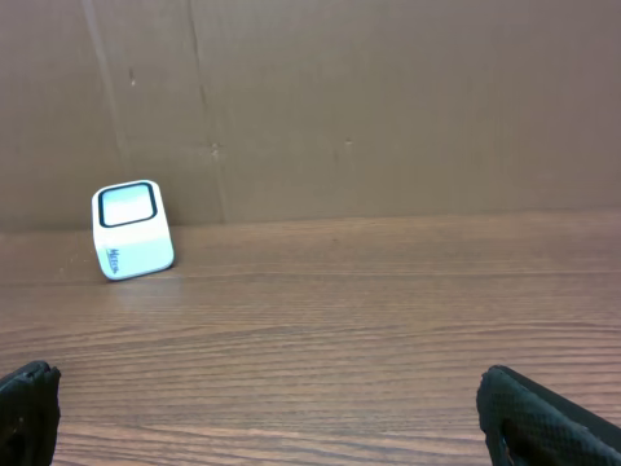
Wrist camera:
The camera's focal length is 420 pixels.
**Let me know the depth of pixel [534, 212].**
Around 60.7 cm

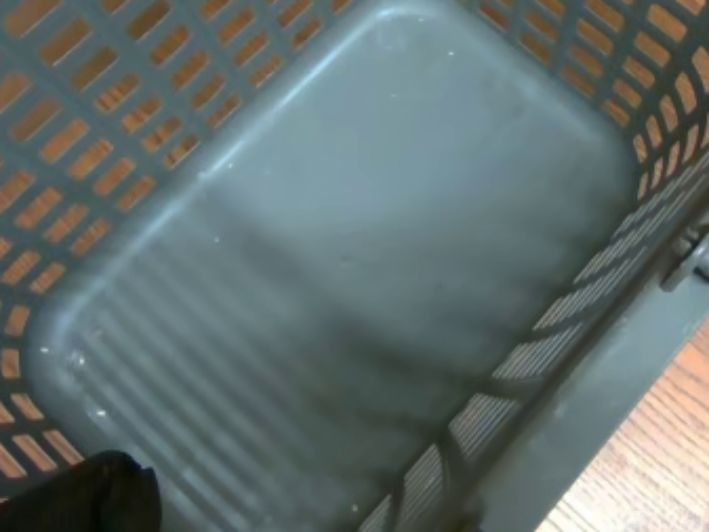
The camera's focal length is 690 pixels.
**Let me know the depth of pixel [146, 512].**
Around 10.7 cm

